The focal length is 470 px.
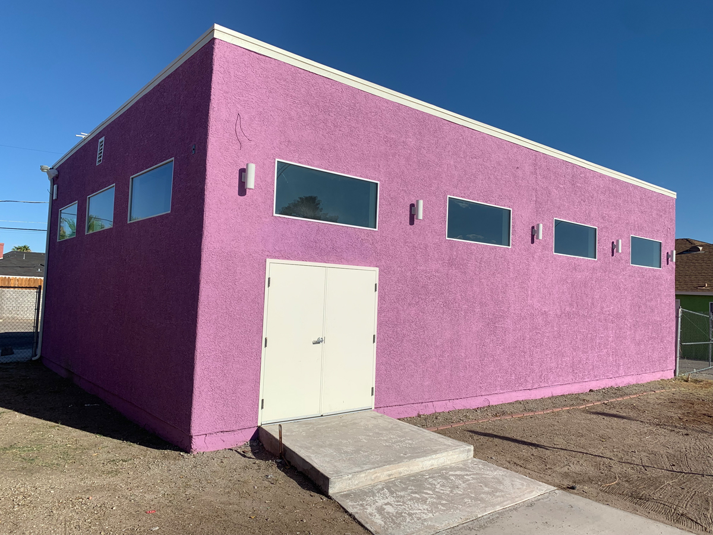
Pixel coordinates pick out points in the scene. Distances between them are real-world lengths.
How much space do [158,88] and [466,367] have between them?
271 inches

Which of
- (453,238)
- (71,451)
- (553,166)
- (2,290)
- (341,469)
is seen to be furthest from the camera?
(2,290)

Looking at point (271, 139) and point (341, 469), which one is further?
point (271, 139)

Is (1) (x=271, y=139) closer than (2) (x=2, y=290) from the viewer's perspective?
Yes

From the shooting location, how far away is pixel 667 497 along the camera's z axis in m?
4.78

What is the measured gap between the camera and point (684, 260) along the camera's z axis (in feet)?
73.5

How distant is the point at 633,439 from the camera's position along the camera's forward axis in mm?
7090

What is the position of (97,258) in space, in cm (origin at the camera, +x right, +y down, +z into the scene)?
(-492, -18, 885)

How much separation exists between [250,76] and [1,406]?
22.1ft

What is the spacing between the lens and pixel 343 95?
7008 millimetres

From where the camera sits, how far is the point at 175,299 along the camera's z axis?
610 centimetres

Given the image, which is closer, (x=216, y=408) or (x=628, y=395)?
(x=216, y=408)

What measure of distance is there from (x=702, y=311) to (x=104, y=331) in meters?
21.9

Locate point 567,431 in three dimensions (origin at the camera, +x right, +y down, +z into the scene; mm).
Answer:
(3347, 2594, 7371)

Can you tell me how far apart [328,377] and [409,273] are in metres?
2.19

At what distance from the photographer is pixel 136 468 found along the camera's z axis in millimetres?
5125

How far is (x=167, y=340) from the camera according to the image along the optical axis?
6188mm

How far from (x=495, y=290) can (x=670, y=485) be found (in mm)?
4245

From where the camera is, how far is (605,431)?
24.6 ft

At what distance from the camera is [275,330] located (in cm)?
622

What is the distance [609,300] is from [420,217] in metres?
6.31

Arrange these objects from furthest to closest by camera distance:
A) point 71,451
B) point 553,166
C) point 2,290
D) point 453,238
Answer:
point 2,290 → point 553,166 → point 453,238 → point 71,451

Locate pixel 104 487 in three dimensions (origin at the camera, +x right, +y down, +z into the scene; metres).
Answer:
(-2.47, 2.15, 4.56)
